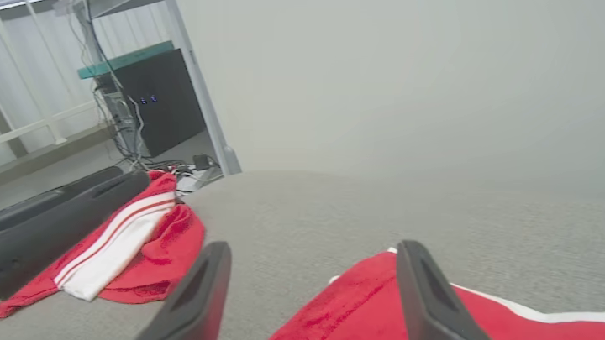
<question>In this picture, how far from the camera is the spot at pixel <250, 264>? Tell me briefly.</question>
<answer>Looking through the camera, the spot at pixel <250, 264> is about 36.2 centimeters away.</answer>
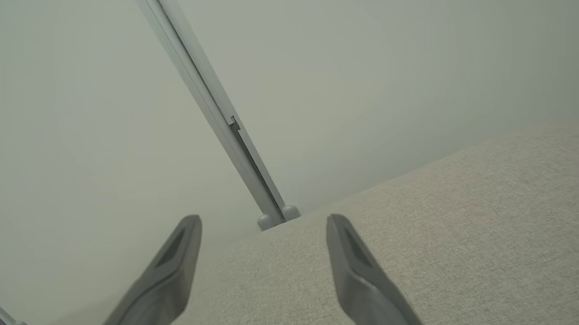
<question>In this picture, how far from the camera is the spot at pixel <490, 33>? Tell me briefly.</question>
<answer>Looking through the camera, the spot at pixel <490, 33> is about 67.5 centimeters away.</answer>
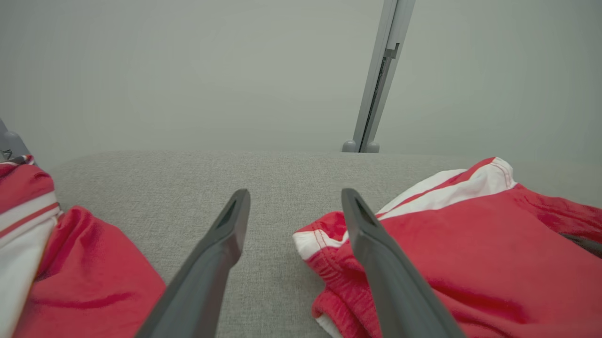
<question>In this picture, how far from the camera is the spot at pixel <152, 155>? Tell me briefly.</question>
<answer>Looking through the camera, the spot at pixel <152, 155> is about 33.3 centimeters away.</answer>
